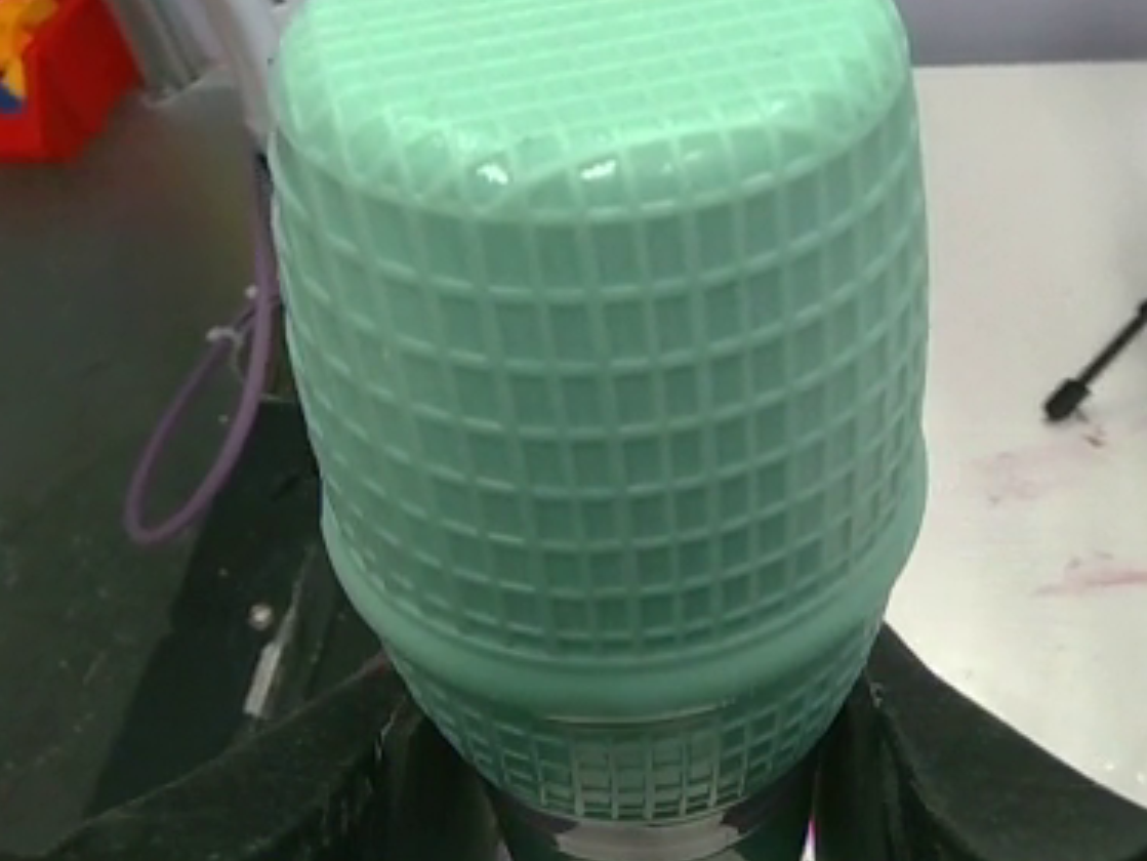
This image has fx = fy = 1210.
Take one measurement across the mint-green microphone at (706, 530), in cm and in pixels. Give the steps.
Actual span ~ 4.2 cm
Endpoints: (333, 560), (919, 514)
Span in the image = sqrt((919 - 333)**2 + (560 - 514)**2) = 588 px
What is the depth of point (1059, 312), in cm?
63.3
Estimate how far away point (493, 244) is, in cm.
6.2
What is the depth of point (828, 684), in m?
0.096
